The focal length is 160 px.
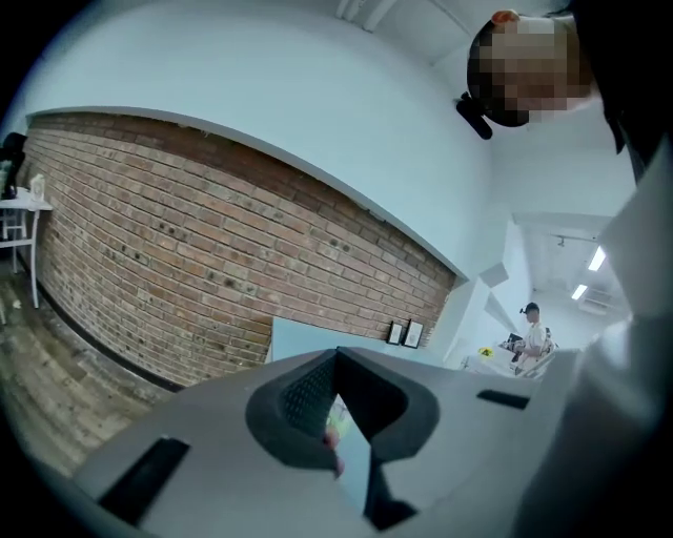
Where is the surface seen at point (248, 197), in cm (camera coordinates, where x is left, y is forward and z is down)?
(37.7, 60.5, -31.6)

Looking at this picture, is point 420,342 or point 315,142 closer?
point 315,142

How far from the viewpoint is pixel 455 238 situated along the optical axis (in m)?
0.915

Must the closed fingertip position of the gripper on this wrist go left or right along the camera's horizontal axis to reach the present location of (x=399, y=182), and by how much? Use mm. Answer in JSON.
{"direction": "right", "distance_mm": 302}

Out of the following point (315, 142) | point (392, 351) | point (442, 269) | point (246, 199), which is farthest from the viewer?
point (442, 269)

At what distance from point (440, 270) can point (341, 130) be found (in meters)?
1.135

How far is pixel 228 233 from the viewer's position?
60.4 centimetres

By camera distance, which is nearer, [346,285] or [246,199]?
[246,199]

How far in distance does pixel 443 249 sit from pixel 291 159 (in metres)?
0.965

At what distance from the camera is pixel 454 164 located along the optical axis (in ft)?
2.693

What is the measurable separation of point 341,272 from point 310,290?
180 mm

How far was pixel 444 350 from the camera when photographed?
1.063m

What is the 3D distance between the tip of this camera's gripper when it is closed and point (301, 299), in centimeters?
68.8

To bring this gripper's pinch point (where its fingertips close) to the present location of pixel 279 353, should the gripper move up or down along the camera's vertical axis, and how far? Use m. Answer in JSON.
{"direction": "down", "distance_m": 0.230}

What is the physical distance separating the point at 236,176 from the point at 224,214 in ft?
0.588

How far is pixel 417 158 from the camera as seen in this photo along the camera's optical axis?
70.4 cm

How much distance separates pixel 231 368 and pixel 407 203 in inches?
50.10

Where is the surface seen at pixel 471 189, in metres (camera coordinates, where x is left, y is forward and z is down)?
(-1.053, 0.929, -0.621)

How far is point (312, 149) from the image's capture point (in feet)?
1.750

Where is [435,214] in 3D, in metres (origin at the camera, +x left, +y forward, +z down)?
(-0.585, 0.811, -0.320)

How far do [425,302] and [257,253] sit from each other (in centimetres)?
116.3

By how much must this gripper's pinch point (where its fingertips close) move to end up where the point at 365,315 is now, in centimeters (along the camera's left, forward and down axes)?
(-17.0, 80.8, 22.3)

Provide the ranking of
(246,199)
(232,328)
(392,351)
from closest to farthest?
(246,199) → (232,328) → (392,351)

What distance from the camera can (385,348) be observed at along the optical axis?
885 millimetres

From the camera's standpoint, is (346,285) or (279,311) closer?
(279,311)

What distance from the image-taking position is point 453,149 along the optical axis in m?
0.802

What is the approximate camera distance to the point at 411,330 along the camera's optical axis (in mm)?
1050
